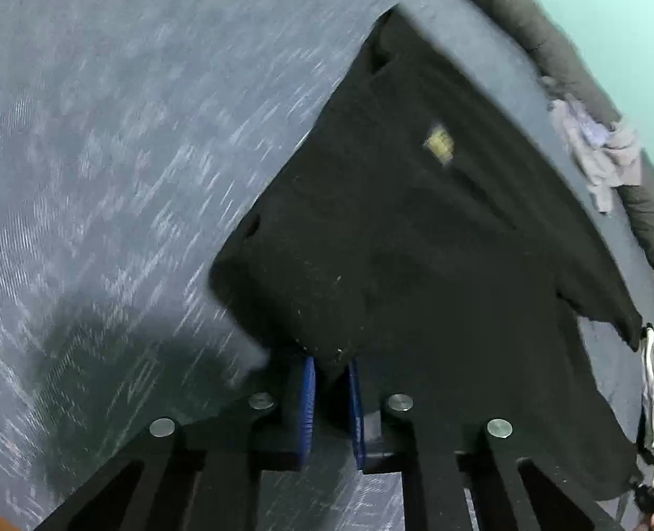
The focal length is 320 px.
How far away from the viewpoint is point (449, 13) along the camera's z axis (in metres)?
0.416

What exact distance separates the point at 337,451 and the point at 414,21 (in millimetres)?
450

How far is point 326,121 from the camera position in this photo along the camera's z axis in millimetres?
175

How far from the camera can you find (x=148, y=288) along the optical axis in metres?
0.104

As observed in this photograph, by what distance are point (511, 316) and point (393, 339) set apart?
12.2 cm

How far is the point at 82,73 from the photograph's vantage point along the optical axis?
10.1cm

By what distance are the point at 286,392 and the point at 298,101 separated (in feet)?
0.517

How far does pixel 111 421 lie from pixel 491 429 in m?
0.117

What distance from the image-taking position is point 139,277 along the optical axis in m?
0.103

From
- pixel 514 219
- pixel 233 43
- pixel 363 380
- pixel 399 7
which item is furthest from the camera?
pixel 399 7

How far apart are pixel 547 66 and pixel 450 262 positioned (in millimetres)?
841

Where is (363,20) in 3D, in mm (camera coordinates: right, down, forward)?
(35, -236, 244)

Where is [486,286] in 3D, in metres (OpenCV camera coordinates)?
(0.112, 0.016, 0.207)

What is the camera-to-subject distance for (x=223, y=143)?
0.137 meters

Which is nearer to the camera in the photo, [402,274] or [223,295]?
[223,295]

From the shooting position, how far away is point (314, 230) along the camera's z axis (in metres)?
0.144

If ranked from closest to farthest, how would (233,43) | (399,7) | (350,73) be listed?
1. (233,43)
2. (350,73)
3. (399,7)

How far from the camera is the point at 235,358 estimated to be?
115 mm

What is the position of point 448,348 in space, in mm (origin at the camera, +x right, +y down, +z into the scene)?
(70, 49, 174)

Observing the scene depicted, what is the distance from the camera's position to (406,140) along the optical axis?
0.679 ft

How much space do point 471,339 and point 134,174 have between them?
203 mm

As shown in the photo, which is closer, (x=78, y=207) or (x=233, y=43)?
(x=78, y=207)

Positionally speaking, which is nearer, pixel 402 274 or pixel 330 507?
pixel 330 507
